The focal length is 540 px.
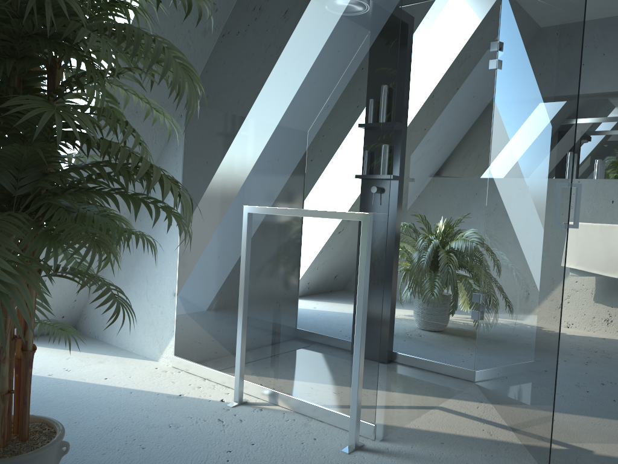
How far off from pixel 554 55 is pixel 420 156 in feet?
3.59

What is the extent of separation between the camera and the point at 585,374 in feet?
10.1

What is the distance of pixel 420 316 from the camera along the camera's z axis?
3.02 metres

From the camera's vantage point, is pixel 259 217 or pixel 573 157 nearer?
pixel 573 157

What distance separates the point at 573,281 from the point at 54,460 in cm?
414

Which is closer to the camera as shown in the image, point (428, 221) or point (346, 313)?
point (346, 313)

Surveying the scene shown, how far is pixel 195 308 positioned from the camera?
2.68m

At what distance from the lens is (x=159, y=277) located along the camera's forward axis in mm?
2861

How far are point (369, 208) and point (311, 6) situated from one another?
892 millimetres

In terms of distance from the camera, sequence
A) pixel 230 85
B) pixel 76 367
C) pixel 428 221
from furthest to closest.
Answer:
pixel 428 221
pixel 76 367
pixel 230 85

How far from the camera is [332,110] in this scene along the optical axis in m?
2.16

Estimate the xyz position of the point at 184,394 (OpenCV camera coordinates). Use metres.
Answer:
(-0.56, 0.73, 2.41)

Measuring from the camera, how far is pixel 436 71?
9.70 ft

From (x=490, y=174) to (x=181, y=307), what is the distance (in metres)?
1.72

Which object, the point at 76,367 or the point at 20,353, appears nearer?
the point at 20,353

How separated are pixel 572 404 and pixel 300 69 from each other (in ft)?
6.61

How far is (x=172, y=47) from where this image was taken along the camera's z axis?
1135 mm

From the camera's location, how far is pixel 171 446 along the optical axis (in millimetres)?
1889

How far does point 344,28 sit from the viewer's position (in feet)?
6.95

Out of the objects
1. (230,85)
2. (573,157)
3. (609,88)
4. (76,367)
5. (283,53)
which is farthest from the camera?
(609,88)

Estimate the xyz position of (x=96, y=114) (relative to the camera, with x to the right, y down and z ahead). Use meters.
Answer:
(-0.52, -0.29, 1.31)

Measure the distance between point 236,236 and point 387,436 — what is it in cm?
109

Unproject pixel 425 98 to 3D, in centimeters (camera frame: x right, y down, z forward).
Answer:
(65, -74, 299)
